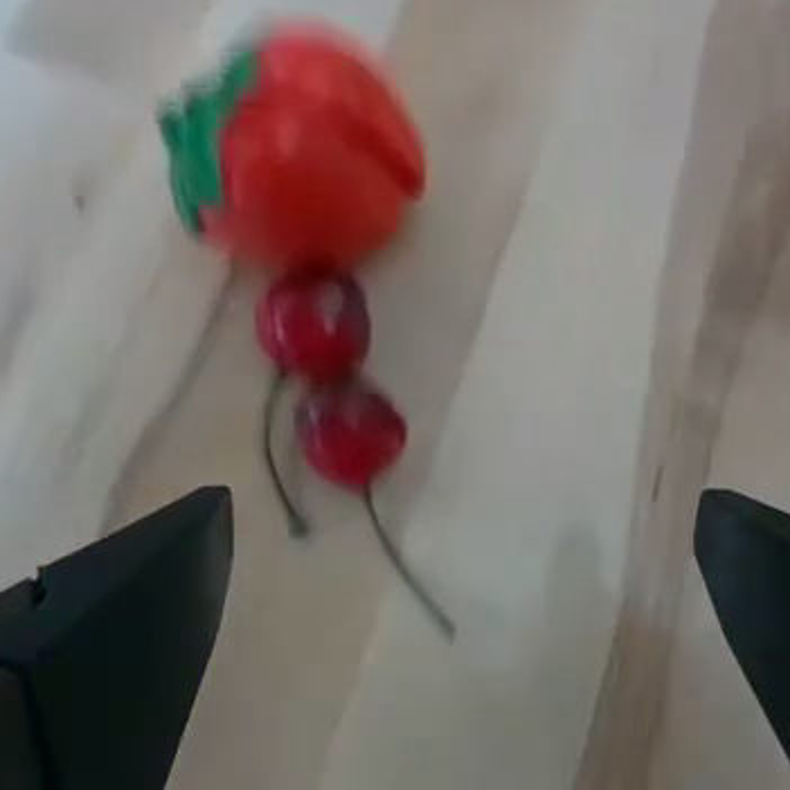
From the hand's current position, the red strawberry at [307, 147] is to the left.
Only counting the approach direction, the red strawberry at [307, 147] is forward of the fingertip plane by 1.5 inches.
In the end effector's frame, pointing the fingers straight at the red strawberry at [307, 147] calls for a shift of 1.1 inches left and 2.1 inches up.
